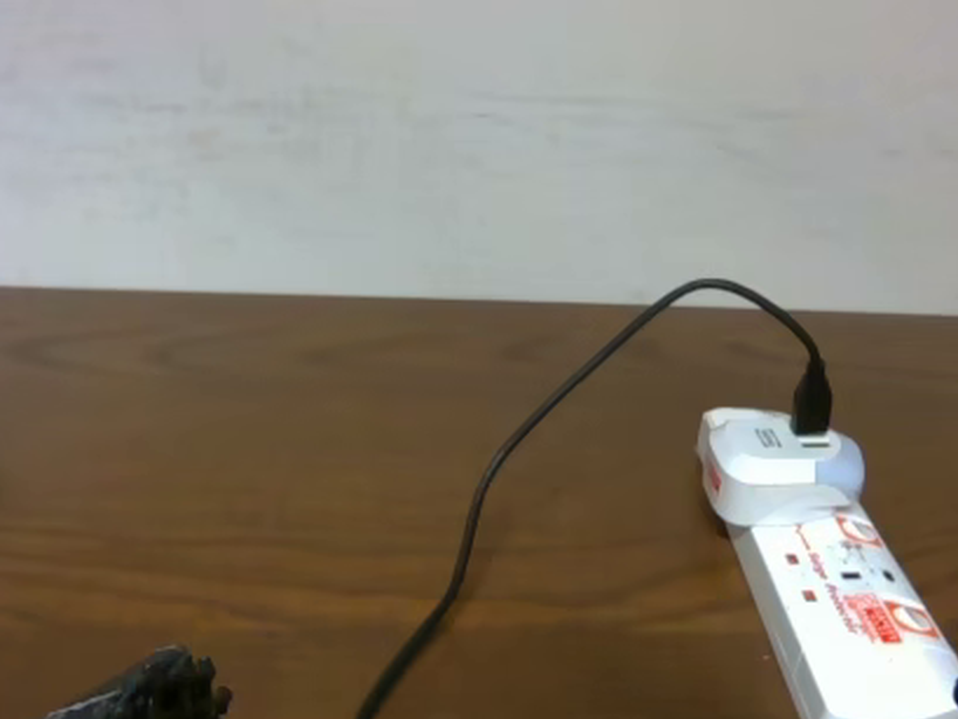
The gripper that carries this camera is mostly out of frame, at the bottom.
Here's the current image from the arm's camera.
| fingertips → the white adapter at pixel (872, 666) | 0.223 m. |
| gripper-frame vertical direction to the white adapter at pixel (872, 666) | Down. |
